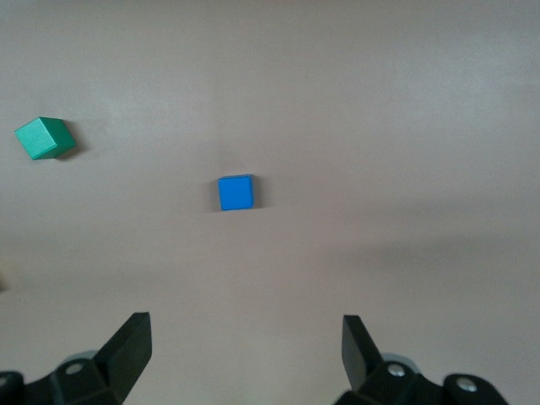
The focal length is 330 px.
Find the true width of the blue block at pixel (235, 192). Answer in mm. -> Around 54 mm across.
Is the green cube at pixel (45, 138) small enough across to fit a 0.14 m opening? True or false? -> True.
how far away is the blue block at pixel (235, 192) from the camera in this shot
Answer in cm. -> It's 49.9 cm away.
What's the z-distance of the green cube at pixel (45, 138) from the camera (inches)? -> The camera is 19.0 in from the green cube at pixel (45, 138).
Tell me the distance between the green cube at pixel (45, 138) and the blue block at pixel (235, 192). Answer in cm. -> 29.6 cm or so.
